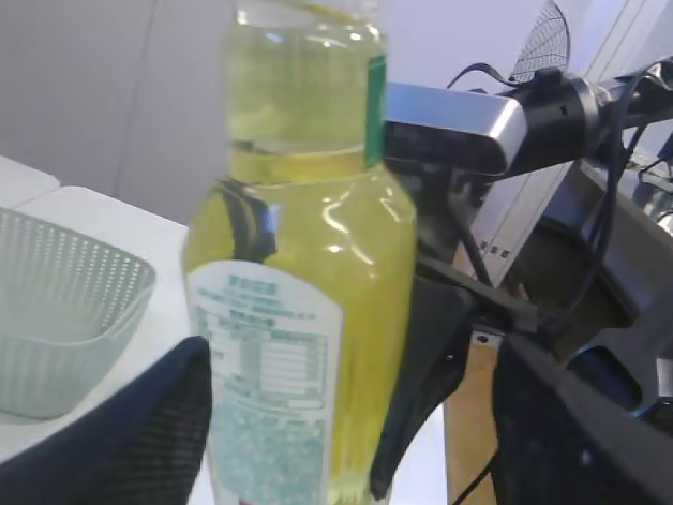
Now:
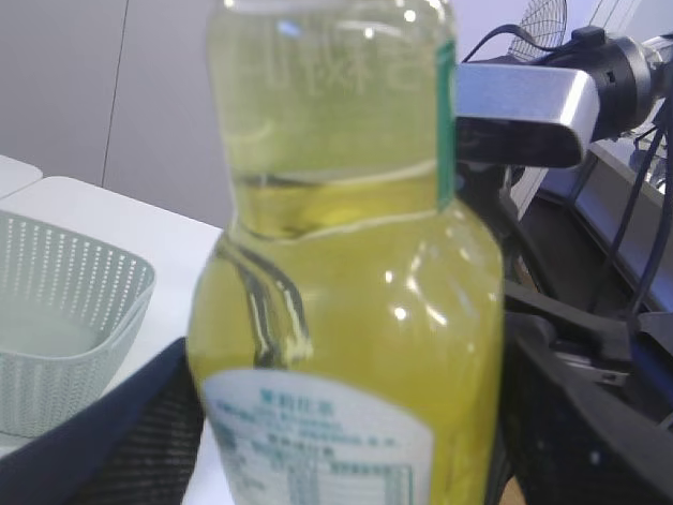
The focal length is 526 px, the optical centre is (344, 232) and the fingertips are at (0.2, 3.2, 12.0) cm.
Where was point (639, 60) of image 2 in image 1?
[589, 97]
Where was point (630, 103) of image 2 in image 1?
[580, 132]
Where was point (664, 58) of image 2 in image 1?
[614, 97]
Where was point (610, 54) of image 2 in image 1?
[564, 91]
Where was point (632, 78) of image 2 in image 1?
[582, 112]
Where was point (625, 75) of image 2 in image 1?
[575, 109]
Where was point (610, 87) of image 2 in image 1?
[562, 118]
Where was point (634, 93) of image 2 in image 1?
[584, 124]
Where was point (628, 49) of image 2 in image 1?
[580, 88]
